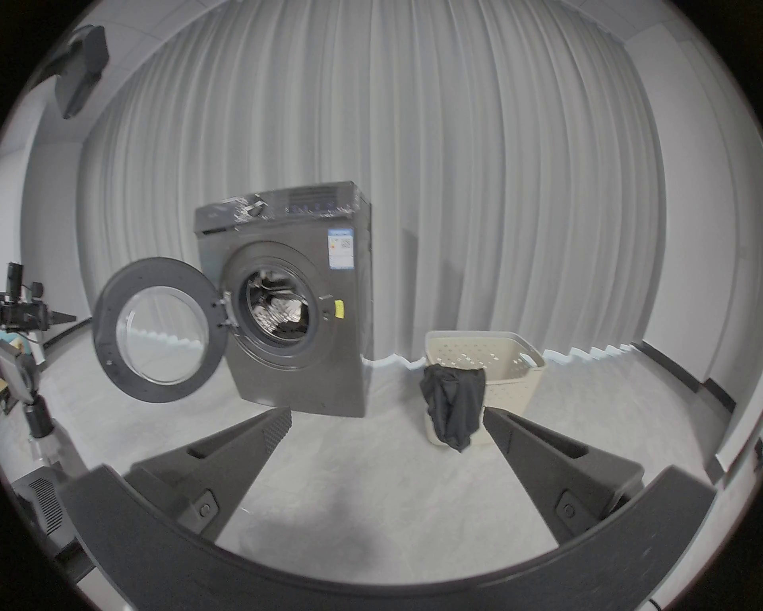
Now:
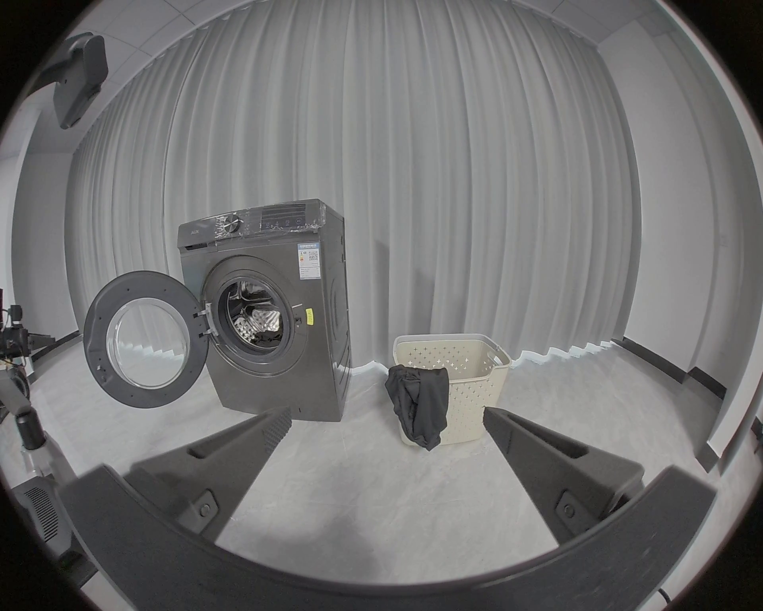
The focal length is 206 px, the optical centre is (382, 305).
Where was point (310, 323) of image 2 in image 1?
[340, 316]
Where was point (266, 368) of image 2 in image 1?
[290, 361]
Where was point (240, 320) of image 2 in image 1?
[259, 309]
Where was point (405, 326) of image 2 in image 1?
[431, 321]
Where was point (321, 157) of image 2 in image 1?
[347, 140]
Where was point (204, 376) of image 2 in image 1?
[223, 368]
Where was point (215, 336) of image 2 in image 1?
[235, 327]
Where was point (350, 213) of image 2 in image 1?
[378, 200]
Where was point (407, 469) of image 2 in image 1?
[434, 469]
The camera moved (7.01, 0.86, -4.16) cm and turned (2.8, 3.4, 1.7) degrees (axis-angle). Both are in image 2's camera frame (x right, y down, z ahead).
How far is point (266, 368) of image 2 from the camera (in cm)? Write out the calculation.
Same point in image 1: (290, 361)
Lens distortion: too large to triangulate
Depth: about 70.6 cm
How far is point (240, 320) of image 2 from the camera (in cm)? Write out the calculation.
Same point in image 1: (259, 309)
Lens distortion: too large to triangulate
Depth: about 85.5 cm
